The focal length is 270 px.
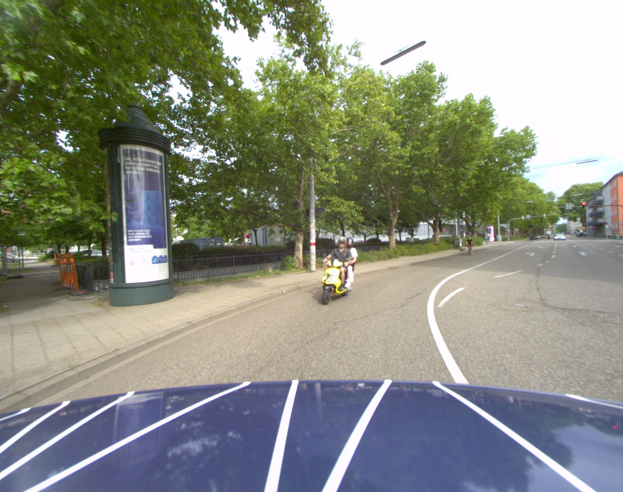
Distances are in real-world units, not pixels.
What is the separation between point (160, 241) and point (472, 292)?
926 centimetres

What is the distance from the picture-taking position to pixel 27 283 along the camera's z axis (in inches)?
535

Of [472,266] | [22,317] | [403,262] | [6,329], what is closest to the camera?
[6,329]

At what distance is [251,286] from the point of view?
9.95 metres

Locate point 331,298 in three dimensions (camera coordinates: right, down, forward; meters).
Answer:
(0.50, 1.34, 7.08)

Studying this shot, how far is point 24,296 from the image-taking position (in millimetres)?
9346

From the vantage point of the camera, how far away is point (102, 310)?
22.4 ft

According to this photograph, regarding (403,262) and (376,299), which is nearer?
(376,299)

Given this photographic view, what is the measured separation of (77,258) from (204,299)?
83.4ft

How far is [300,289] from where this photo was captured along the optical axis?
9.32m

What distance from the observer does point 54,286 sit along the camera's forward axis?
11873 millimetres

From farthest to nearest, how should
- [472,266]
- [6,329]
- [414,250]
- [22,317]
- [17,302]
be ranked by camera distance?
[414,250]
[472,266]
[17,302]
[22,317]
[6,329]

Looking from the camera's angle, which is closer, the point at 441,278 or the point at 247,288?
the point at 247,288

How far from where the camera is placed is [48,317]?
20.4ft

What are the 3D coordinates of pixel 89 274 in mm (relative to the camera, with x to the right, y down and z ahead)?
(-7346, 920, 8648)

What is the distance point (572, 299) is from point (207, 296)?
10.0 m

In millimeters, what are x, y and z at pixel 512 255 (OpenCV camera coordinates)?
(16346, 789, 23346)

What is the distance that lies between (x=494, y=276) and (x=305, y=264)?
27.6 ft

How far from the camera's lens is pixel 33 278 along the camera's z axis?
15.5 metres

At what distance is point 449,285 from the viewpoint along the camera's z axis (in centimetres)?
1019

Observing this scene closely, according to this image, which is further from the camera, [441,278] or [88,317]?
[441,278]

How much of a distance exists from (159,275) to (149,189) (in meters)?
2.19

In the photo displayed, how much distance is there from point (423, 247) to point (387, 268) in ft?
41.4
